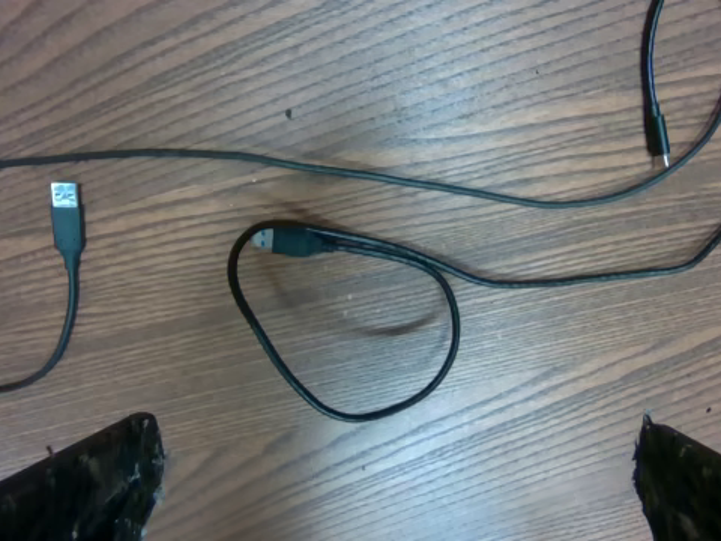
(1) does the small connector at (66, 209) fall within 7.5 inches of gripper tips
A. Yes
B. No
Solution: B. No
